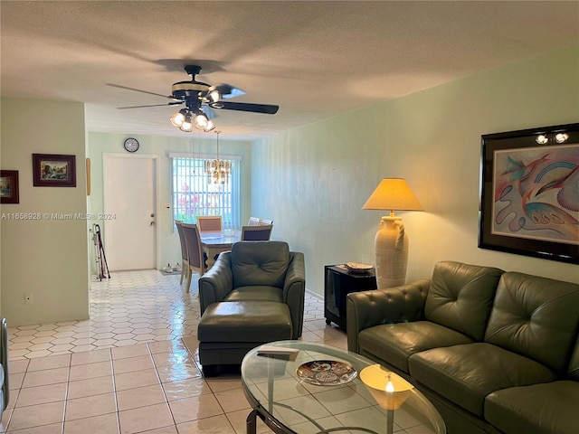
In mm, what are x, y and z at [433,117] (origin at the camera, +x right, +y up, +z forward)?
(1268, 870, 3742)

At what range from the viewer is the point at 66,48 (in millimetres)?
2709

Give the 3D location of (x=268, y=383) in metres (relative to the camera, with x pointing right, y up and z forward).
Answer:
(-0.11, -0.90, 2.30)

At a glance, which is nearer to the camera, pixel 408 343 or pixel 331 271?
pixel 408 343

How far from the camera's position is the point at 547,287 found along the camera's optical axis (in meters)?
2.54

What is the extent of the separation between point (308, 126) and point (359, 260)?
2.11m

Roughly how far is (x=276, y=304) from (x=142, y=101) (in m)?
2.49

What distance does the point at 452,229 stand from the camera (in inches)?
140

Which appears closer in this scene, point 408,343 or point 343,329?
point 408,343

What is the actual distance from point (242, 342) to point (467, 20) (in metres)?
2.58

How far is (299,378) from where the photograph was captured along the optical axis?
93.0 inches

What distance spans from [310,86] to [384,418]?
105 inches

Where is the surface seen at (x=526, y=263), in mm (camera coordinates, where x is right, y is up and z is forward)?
(1646, -323, 2953)

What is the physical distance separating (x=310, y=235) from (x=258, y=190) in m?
2.28

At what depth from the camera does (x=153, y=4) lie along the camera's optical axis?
2053 mm

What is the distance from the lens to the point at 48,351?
12.2ft

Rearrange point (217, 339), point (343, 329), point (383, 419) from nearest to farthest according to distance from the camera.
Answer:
point (383, 419) → point (217, 339) → point (343, 329)

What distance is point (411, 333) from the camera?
113 inches

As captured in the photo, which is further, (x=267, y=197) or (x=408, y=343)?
(x=267, y=197)

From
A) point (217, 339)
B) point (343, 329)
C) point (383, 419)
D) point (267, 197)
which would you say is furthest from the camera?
point (267, 197)

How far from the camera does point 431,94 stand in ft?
12.3

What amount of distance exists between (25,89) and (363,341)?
3.69 meters

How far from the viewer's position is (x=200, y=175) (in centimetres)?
770
